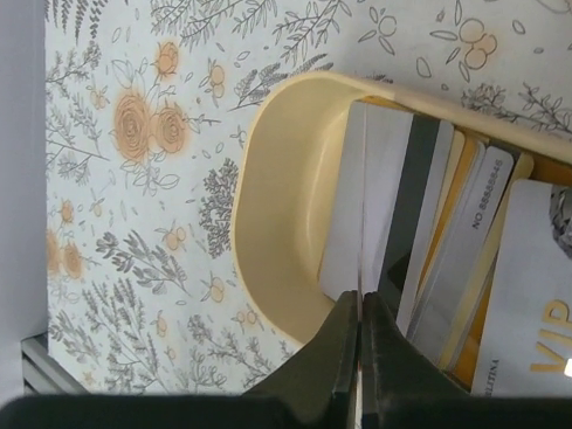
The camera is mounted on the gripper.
Tell me the distance from the viewpoint to the spot at (x=500, y=112).
Answer:
~17.1 cm
Depth reading at the spot at (x=274, y=198)?
Answer:
~21.8 cm
Would you say the spot at (x=469, y=74) lies more than 40 cm from where the camera is? Write 1 for yes and 0 for no.
Answer:
0
Depth of the spot at (x=504, y=253) from the viewer?
Answer:
~15.3 cm
What's the camera depth reading for the spot at (x=510, y=180)?
Answer:
~15.2 cm
